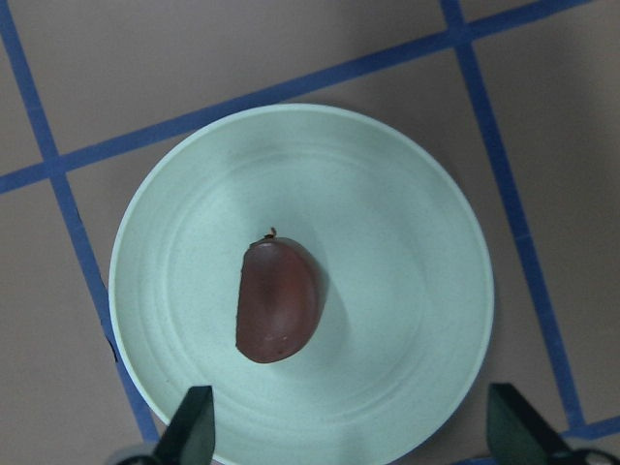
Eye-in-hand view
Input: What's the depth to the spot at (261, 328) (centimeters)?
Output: Roughly 21.9 cm.
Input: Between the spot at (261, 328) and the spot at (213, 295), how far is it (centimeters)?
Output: It comes to 4.8 cm.
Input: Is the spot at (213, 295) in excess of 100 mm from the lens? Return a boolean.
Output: True
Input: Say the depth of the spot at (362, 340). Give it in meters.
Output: Close to 0.254 m.
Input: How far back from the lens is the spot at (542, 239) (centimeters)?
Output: 25.1 cm from the camera.
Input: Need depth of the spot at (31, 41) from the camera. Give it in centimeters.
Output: I'd estimate 25.0 cm.
